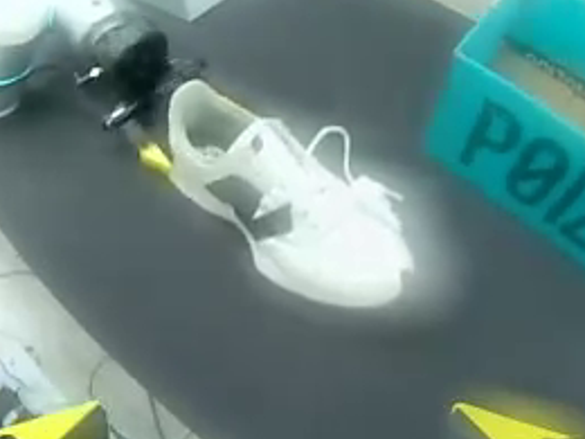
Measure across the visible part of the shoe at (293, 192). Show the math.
Physical size: about 28.1 cm
Endpoints: (187, 83), (394, 296)
Size in the image = sqrt((394 - 187)^2 + (296 - 83)^2) = 297 px
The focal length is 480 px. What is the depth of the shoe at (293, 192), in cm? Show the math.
Depth = focal length * physical size / size in the image = 480 * 28.1 / 297 = 45.4 cm
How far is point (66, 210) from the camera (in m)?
0.50
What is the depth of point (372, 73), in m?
0.61
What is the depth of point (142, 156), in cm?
49.7
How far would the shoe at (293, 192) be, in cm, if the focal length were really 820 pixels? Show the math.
Depth = focal length * physical size / size in the image = 820 * 28.1 / 297 = 77.6 cm
